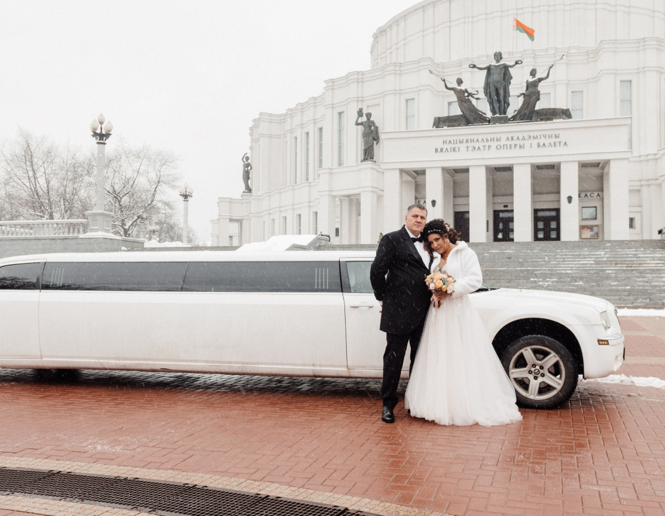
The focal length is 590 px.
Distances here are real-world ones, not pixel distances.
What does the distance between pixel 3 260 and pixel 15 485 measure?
14.8 feet

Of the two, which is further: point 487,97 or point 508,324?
point 487,97

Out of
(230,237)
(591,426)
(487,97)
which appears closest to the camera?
(591,426)

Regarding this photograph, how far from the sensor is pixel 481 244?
87.3ft

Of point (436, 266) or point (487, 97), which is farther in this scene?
point (487, 97)

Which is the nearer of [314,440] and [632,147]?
[314,440]

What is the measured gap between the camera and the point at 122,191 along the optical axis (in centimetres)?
5743

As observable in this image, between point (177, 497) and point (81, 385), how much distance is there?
14.1ft

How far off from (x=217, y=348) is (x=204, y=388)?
0.90 meters

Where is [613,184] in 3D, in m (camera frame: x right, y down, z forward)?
(15.32, -4.03, 33.15)

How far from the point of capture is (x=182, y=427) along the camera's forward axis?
525 centimetres

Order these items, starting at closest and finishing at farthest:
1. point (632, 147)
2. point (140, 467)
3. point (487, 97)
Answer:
point (140, 467) < point (487, 97) < point (632, 147)

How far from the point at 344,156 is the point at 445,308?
47.0 metres

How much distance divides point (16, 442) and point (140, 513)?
2059 millimetres

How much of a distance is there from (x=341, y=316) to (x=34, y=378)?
4444 millimetres

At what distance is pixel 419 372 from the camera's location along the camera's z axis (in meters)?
5.55

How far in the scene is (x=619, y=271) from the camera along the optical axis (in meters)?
20.8

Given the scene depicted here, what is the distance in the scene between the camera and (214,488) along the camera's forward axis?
3774mm

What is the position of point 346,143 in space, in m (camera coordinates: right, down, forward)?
(1.19, -9.86, 51.12)

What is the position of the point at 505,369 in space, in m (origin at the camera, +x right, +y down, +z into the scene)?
(1.71, 1.11, 5.99)

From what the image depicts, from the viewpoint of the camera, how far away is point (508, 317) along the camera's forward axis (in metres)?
5.98

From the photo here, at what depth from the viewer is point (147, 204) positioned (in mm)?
58702

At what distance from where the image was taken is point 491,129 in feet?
113
